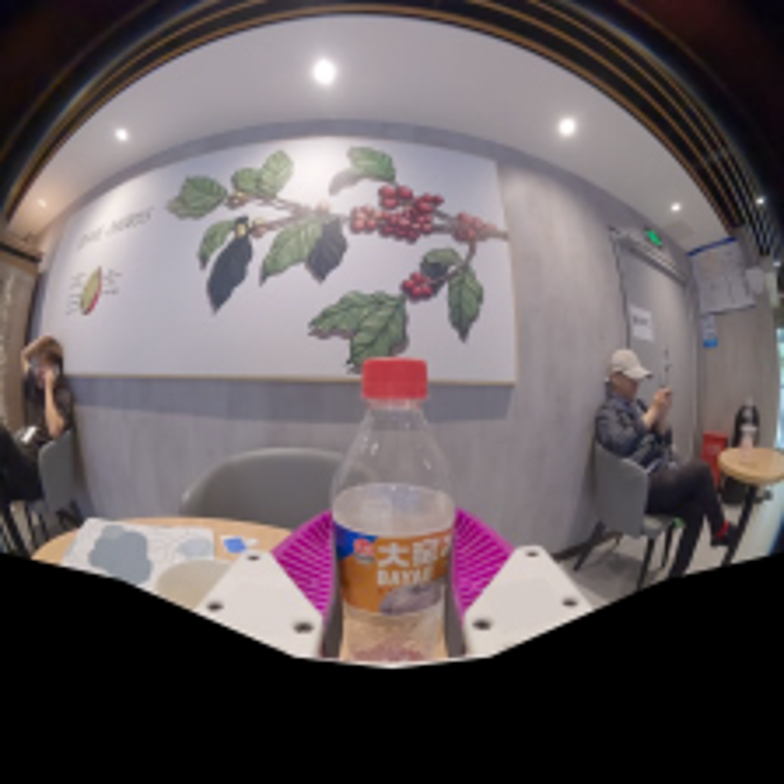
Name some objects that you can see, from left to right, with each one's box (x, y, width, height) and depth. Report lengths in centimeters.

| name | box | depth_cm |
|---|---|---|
| round wooden table | [32, 518, 258, 46] | 41.2 |
| coffee plant wall picture | [52, 136, 466, 249] | 110.5 |
| gray chair | [178, 448, 165, 80] | 99.6 |
| gray chair | [574, 441, 102, 151] | 102.7 |
| white baseball cap | [609, 350, 42, 32] | 125.5 |
| white paper notice | [630, 304, 24, 36] | 149.8 |

